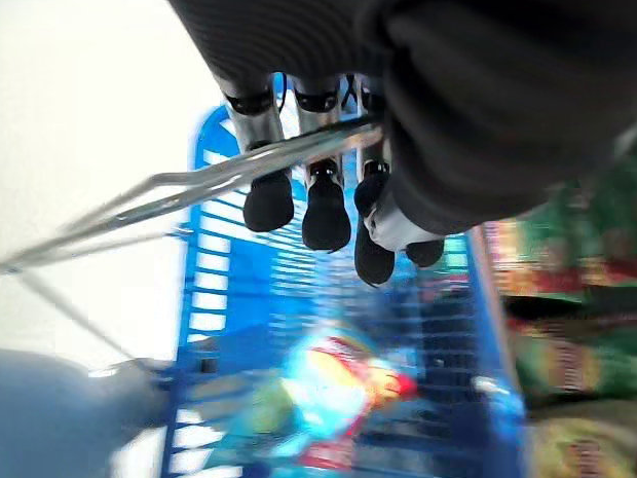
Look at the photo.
Q: What depth would a depth sensor at the camera report for the spot at pixel column 614, row 6?
A: approximately 0.038 metres
Q: From where this photo was taken, how far away is the spot at pixel column 198, row 135?
A: approximately 0.343 metres
Q: Would you say the spot at pixel column 428, row 112 or the spot at pixel column 265, row 131 is farther from the camera?
A: the spot at pixel column 265, row 131
Q: Would you say the spot at pixel column 326, row 163 or the spot at pixel column 397, row 123 is farther from the camera?
A: the spot at pixel column 326, row 163
Q: So how far away from us is the spot at pixel column 346, row 34 in this picture?
A: approximately 0.062 metres
